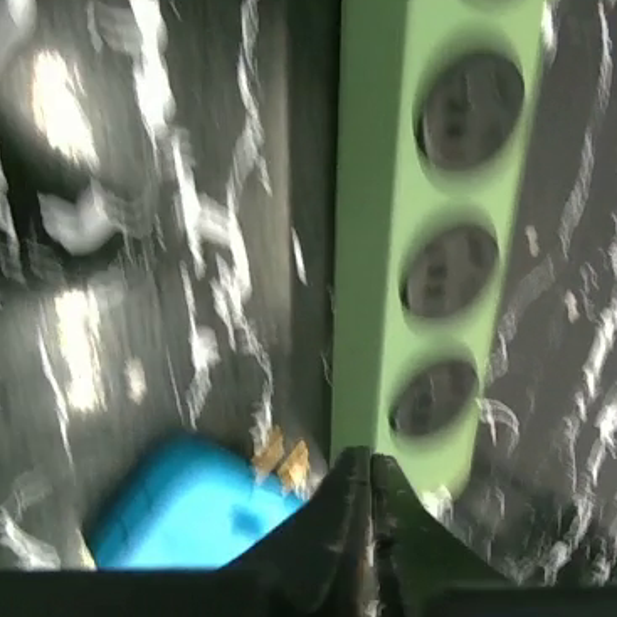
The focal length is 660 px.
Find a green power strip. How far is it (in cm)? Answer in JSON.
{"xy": [441, 49], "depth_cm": 15.7}
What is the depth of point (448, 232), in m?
0.186
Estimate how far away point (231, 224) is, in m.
0.180
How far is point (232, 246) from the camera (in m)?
0.183
